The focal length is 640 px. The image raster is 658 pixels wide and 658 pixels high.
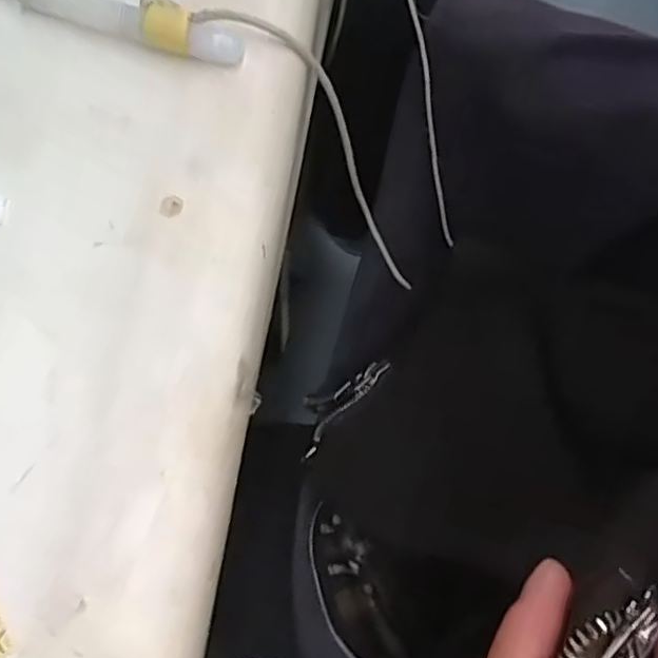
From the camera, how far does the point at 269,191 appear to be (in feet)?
0.74

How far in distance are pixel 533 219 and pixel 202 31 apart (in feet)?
0.79

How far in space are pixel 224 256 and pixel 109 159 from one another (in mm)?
55

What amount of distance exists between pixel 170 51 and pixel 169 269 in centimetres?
8.2

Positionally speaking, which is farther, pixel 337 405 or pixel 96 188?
pixel 337 405

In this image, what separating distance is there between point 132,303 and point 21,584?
0.09m

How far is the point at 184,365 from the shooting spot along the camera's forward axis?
0.658 feet

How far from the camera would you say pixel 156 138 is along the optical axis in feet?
0.74

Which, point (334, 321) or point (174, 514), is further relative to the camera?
point (334, 321)

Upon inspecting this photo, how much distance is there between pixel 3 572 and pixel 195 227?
12.2 centimetres

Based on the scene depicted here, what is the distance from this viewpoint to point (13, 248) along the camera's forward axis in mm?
211

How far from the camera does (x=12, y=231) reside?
0.21 meters

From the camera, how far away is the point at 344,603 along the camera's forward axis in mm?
303

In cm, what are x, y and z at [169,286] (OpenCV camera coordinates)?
(-5.2, -1.4, 20.9)

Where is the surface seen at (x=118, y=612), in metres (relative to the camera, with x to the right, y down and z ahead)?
(-0.061, 0.083, 0.182)

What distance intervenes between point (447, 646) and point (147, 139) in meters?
0.24

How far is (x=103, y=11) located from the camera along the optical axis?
0.765 feet

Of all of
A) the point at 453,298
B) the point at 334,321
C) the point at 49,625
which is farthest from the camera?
the point at 334,321

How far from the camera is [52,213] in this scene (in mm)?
216

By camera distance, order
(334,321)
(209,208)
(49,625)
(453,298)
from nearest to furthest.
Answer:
(49,625) < (209,208) < (453,298) < (334,321)

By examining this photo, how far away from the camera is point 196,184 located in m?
0.22

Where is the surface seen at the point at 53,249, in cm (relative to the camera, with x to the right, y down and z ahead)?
(-9.1, -2.6, 21.2)
